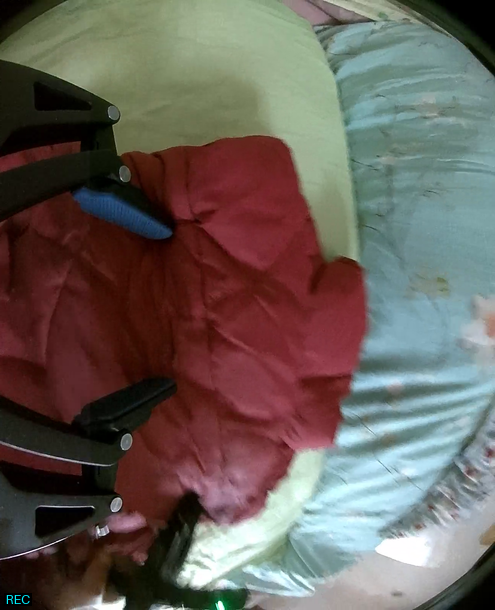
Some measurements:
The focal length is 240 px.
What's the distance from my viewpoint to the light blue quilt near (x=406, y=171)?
0.257 metres

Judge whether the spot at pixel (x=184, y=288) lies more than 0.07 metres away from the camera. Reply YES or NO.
YES

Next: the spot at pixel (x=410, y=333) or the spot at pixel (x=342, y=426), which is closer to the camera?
the spot at pixel (x=410, y=333)

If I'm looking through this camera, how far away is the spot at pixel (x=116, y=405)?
0.077 metres

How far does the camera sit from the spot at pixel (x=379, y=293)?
0.288 metres

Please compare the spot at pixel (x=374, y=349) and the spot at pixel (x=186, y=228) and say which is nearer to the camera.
the spot at pixel (x=186, y=228)

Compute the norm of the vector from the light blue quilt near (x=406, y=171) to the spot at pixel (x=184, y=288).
0.368 metres

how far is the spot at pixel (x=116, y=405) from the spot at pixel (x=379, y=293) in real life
0.321 metres

